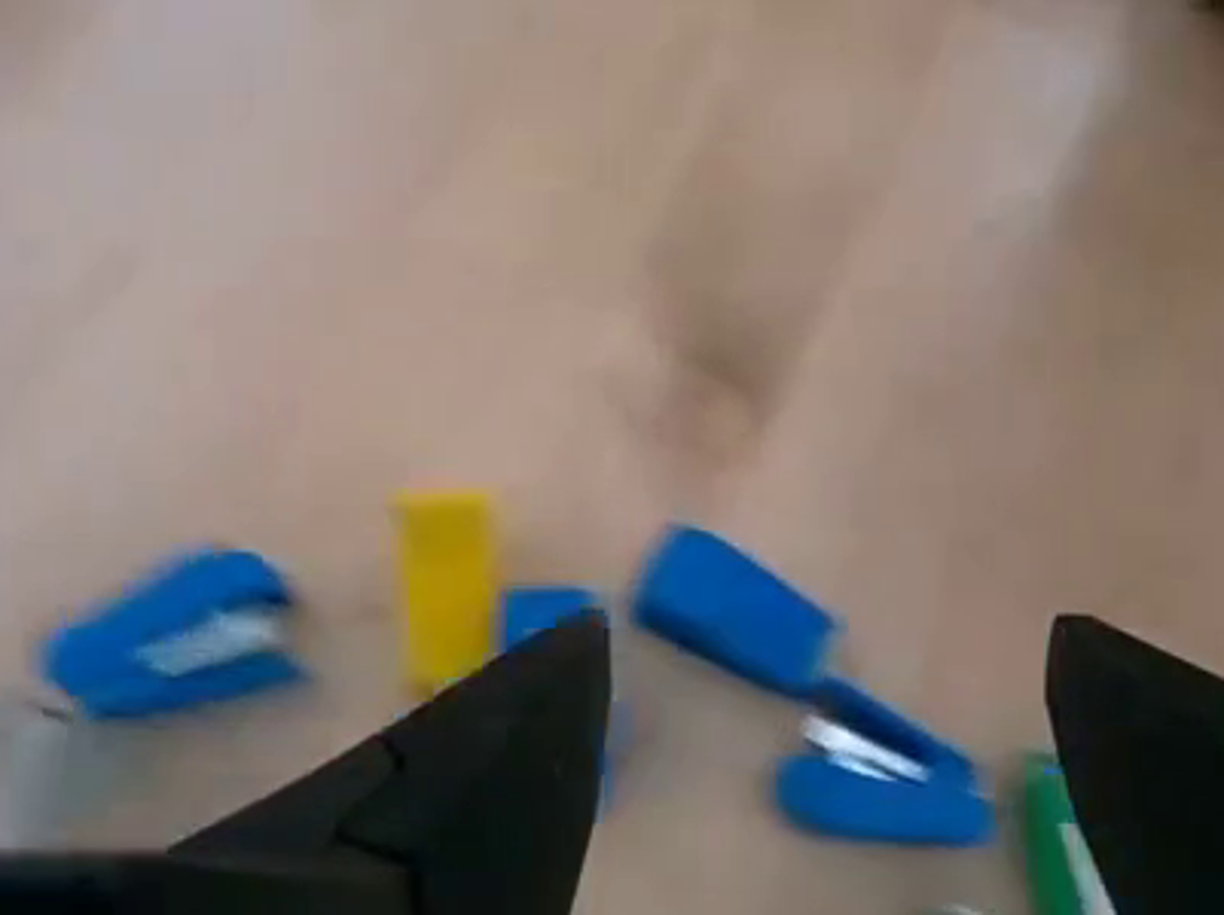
Quick check: width of the small blue oblong stapler at (178, 648)? Answer: 2.5 centimeters
Please report the distance between the lens and the small blue oblong stapler at (178, 648). Answer: 17.4 centimeters
